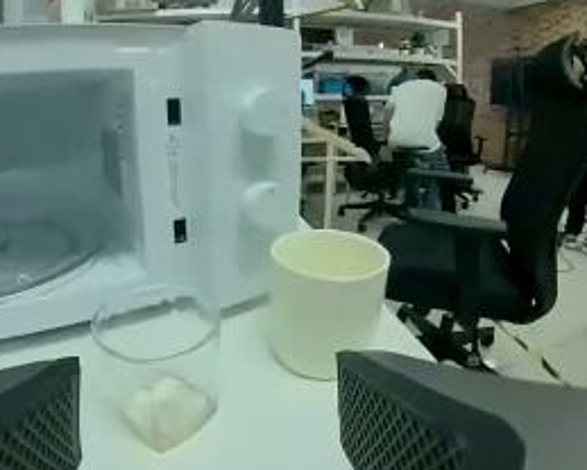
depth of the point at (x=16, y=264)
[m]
About 0.264 m.
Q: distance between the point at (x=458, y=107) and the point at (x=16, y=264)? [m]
About 3.849 m.
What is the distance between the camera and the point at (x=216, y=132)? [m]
About 0.243 m.
